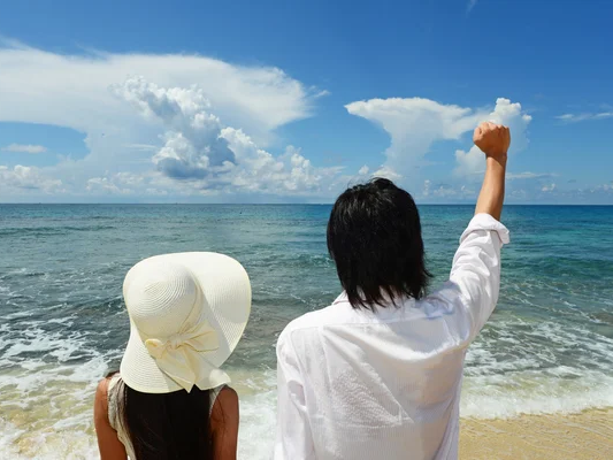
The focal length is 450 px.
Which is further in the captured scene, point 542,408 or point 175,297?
point 542,408

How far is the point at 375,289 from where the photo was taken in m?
1.35

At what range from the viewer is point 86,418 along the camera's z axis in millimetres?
5139

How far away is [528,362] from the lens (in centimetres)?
693

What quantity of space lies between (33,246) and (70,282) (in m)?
12.1

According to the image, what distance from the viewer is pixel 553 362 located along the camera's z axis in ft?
22.9

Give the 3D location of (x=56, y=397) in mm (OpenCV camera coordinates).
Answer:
(-3194, 2141, 5650)

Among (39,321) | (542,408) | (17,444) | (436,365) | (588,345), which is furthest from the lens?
(39,321)

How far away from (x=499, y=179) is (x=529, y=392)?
5.27 m

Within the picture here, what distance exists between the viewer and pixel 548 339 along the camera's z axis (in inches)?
319

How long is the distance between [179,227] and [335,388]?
43.5 meters

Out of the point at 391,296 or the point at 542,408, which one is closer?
the point at 391,296

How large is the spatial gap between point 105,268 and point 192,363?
52.2ft

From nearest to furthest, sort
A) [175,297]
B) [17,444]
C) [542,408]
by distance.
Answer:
[175,297]
[17,444]
[542,408]

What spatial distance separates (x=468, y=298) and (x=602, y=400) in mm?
5751

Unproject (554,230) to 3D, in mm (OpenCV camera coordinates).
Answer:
(21317, 53, 38530)

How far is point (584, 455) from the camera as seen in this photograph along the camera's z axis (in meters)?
4.48

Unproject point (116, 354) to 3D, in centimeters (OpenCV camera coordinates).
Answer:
(-316, 208, 737)

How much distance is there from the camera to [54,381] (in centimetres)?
617

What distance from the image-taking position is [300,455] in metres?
1.39

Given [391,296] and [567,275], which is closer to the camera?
[391,296]

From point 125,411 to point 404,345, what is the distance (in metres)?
1.22

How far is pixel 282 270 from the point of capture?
15.8 metres
